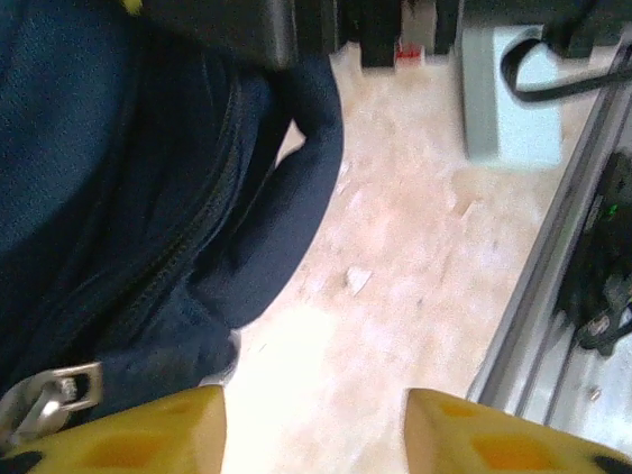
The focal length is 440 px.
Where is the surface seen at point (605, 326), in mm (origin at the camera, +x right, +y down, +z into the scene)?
(221, 68, 334)

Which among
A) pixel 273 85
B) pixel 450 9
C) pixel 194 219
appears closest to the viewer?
pixel 450 9

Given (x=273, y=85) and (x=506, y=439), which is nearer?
(x=506, y=439)

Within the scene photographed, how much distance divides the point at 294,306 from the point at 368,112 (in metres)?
0.116

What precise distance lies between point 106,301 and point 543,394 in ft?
0.963

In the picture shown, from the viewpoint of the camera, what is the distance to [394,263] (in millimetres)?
235

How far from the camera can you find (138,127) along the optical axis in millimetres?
134

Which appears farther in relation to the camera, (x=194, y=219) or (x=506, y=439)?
(x=194, y=219)

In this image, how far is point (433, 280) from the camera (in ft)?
0.822

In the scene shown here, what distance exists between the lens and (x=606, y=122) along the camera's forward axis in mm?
427

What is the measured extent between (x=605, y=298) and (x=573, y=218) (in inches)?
2.61

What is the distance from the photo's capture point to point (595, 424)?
1.054 ft

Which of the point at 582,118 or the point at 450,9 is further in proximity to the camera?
the point at 582,118

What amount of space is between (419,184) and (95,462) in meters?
0.223

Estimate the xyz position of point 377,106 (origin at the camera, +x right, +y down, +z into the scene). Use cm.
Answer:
(3.5, -7.3, 24.9)

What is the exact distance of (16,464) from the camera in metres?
0.060

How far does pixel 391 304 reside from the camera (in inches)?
9.03

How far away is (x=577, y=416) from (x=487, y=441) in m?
0.303

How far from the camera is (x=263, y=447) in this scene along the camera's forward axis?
6.98 inches

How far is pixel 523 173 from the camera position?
1.063 ft

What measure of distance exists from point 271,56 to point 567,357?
317 mm

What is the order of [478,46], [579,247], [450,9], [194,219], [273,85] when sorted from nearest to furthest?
[450,9], [194,219], [273,85], [478,46], [579,247]

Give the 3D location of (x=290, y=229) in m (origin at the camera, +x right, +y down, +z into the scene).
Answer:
(-0.008, -0.002, 0.132)
